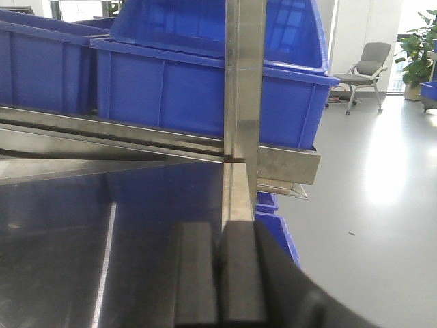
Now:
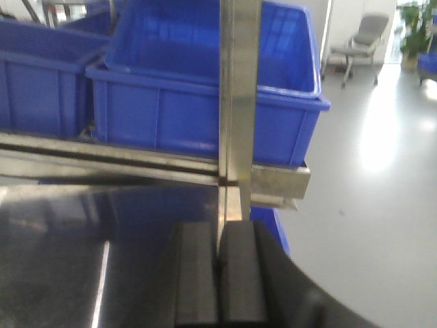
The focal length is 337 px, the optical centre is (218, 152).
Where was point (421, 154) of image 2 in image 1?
[430, 176]
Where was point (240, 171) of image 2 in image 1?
[246, 148]
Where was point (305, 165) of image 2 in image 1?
[314, 149]
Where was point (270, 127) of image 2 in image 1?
[277, 104]
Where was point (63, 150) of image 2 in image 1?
[62, 125]
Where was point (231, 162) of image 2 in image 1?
[237, 138]
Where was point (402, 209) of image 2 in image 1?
[413, 228]
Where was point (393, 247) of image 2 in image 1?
[406, 265]
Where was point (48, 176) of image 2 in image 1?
[45, 151]
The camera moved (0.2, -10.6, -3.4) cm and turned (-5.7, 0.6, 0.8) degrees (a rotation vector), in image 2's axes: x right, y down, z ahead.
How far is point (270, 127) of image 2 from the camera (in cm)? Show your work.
In image 1: (277, 104)
Lens distortion: small
Corrected for the turn = (277, 104) rotated by (5.7, -0.6, -0.8) degrees = (274, 68)
Parallax in y = 68 − 127 = -59 px
Pixels from centre = 68 − 152 = -84 px
Depth = (focal length × move down − pixels from centre × move ahead) ÷ parallax = (337 × (-10.6) − (-84) × (-3.4)) ÷ (-59) = (-3572.2 − 285.6) ÷ (-59) = -3857.8 ÷ (-59) = 65.4 cm
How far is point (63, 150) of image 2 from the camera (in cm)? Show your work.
In image 1: (62, 125)
Lens distortion: small
Corrected for the turn = (62, 125) rotated by (5.7, -0.6, -0.8) degrees = (55, 93)
Parallax in y = 93 − 150 = -57 px
Pixels from centre = 93 − 152 = -59 px
Depth = (focal length × move down − pixels from centre × move ahead) ÷ parallax = (337 × (-10.6) − (-59) × (-3.4)) ÷ (-57) = (-3572.2 − 200.6) ÷ (-57) = -3772.8 ÷ (-57) = 66.2 cm
